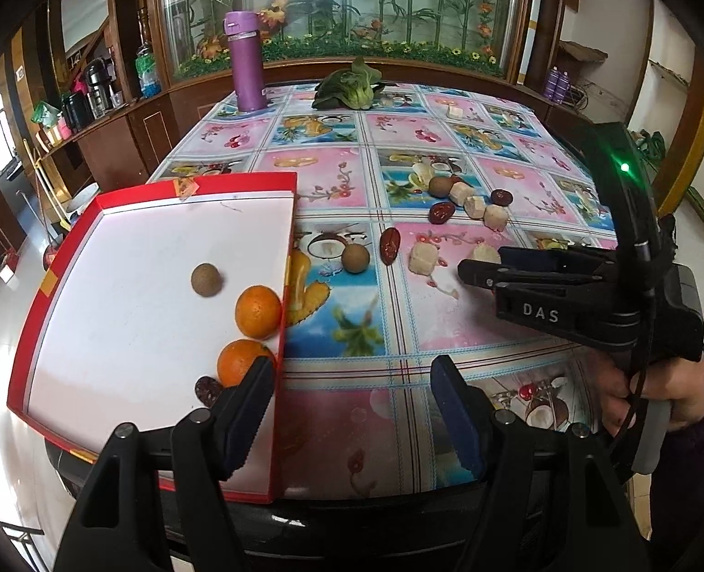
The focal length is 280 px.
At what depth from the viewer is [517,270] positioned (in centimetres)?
15.2

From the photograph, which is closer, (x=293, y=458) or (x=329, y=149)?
(x=293, y=458)

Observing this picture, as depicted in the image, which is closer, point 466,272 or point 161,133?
point 466,272

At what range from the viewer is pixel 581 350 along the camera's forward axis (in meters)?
0.168

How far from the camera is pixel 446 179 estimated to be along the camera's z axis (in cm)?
26.5

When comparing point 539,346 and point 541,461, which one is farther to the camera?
point 539,346

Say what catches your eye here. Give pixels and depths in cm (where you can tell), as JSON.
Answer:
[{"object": "dark wrinkled date", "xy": [207, 389], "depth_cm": 13.5}, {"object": "red-rimmed white tray", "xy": [56, 271]}]

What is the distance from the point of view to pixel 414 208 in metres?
0.265

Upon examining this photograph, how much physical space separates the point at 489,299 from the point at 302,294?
0.143 metres

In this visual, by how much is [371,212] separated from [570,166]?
47.0 cm

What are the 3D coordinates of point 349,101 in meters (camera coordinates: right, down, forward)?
(-0.004, -0.328, 0.422)

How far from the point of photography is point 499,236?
24.7 centimetres

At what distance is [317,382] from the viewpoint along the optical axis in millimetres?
162

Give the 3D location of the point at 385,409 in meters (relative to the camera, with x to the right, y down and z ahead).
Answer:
(0.020, 0.072, 0.152)

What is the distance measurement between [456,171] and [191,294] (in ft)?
1.050

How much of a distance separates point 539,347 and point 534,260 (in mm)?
67

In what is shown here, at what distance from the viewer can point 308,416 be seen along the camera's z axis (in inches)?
5.84

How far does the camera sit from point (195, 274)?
0.176 m
